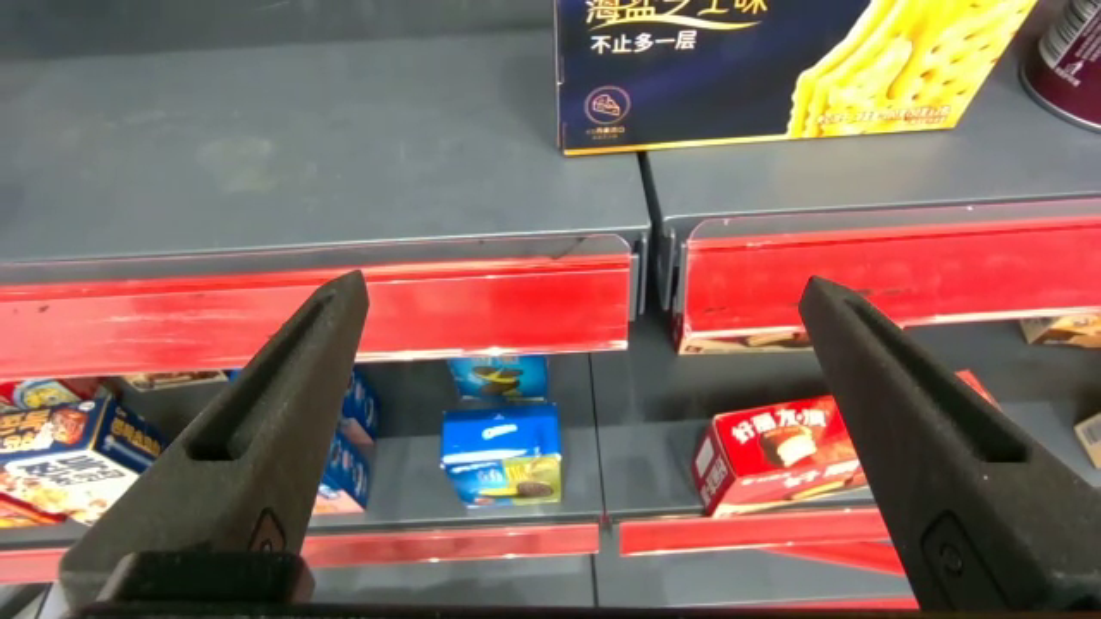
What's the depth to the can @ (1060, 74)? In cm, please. 22.2 cm.
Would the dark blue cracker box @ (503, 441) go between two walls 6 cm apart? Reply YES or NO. NO.
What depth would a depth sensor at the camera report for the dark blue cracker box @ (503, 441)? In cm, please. 45.3 cm.
